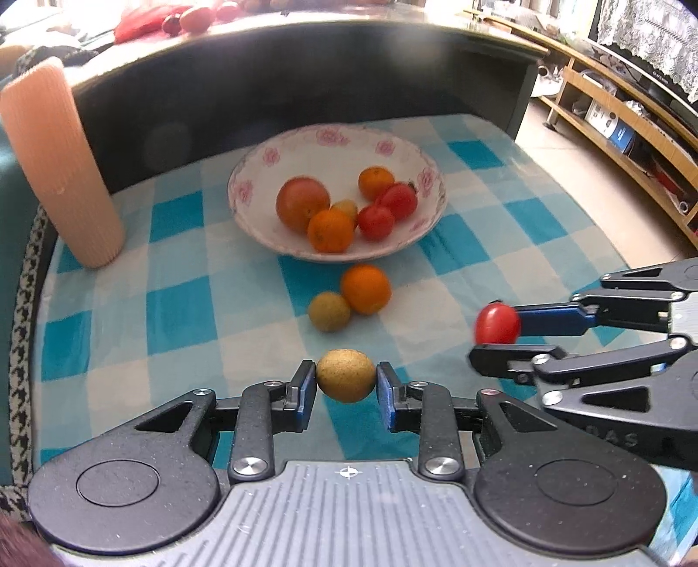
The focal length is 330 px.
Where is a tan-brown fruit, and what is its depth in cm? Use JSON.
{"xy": [346, 376], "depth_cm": 13.9}
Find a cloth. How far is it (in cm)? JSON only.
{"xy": [183, 305], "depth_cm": 22.3}
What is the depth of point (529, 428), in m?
0.076
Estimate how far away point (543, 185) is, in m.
0.323
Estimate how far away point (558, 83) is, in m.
0.960
